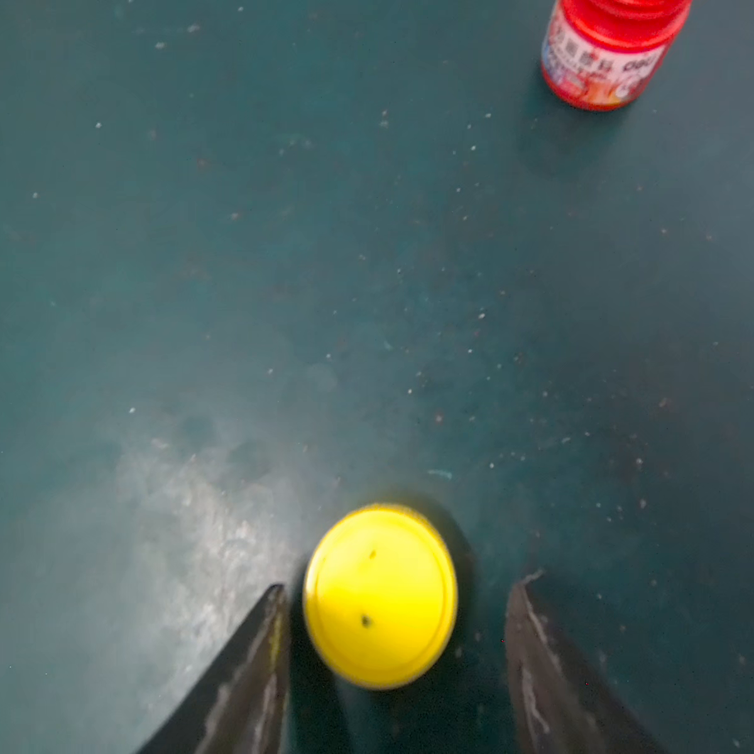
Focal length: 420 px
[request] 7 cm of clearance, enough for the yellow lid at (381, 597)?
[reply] Yes.
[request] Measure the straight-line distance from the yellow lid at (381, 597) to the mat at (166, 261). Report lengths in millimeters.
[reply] I get 103 mm.
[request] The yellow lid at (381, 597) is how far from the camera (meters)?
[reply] Close to 0.091 m.
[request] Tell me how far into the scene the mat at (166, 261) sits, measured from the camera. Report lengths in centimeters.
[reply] Roughly 12.3 cm.
